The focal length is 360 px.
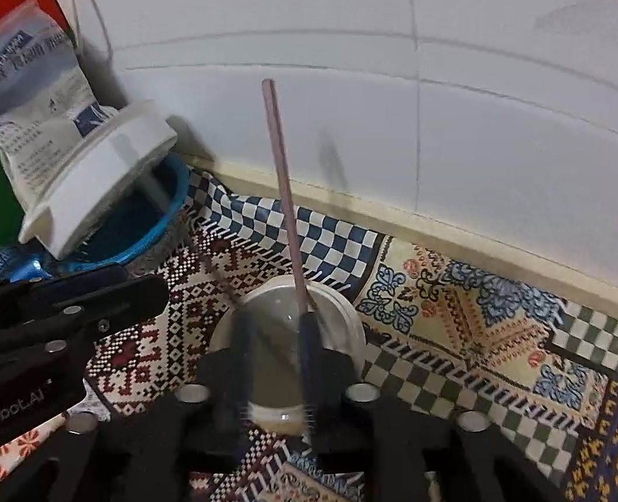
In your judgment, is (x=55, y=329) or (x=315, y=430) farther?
(x=55, y=329)

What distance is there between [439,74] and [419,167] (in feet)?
0.271

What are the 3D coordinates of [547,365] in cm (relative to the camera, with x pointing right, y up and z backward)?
(20.0, -9.6, -24.1)

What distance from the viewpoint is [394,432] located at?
0.210 ft

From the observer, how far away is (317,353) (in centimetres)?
9.5

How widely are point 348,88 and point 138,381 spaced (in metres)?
0.309

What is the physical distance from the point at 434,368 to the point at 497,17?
0.808 ft

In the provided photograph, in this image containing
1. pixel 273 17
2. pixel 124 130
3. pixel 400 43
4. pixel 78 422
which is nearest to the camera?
pixel 78 422

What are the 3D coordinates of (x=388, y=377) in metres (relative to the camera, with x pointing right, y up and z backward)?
(0.064, -0.100, -0.268)

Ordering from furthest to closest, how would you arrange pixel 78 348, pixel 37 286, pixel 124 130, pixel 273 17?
pixel 124 130
pixel 273 17
pixel 37 286
pixel 78 348

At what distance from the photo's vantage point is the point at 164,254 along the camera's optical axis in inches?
14.98

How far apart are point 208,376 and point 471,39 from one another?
0.686 ft

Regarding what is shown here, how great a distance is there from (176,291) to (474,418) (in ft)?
1.096

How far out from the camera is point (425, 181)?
272mm

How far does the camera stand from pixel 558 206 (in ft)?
0.702

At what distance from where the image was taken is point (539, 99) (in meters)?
0.168

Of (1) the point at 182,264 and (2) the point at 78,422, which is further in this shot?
(1) the point at 182,264

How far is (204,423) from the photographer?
68 mm

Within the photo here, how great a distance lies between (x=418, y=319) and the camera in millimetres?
293

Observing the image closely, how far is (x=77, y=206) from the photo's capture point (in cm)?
24.9

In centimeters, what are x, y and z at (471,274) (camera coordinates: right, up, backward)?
(13.8, -2.0, -28.4)

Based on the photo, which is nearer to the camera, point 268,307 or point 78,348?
point 78,348

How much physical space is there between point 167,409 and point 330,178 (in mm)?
285
